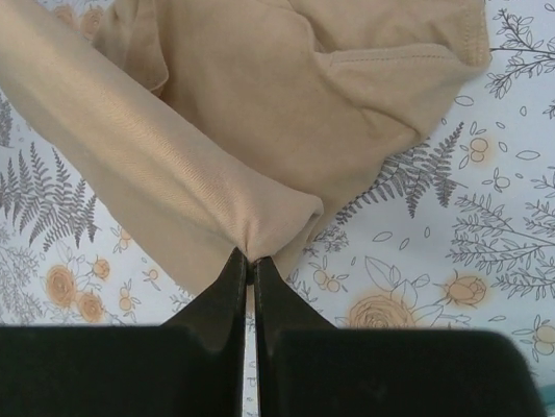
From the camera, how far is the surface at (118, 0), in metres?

approximately 0.308 m

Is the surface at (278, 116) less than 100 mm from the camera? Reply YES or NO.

NO

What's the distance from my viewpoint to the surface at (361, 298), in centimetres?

approximately 26.7 cm

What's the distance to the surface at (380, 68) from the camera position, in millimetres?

approximately 212 mm

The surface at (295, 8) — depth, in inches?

approximately 10.7 in

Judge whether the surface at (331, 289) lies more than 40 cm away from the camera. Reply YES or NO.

NO

